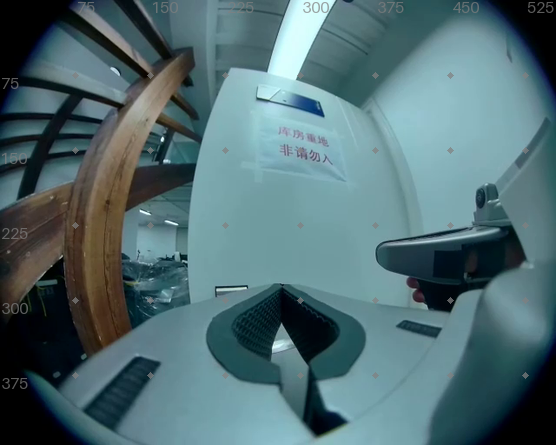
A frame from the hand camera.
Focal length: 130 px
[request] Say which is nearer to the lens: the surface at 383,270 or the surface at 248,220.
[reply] the surface at 248,220
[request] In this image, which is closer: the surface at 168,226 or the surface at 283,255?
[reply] the surface at 283,255
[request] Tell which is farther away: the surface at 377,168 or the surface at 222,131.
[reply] the surface at 377,168
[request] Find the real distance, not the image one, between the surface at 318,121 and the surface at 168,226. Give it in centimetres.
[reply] 367.8 cm
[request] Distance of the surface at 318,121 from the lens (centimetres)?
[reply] 40.4 cm
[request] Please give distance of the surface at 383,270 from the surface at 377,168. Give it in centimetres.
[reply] 41.8 cm
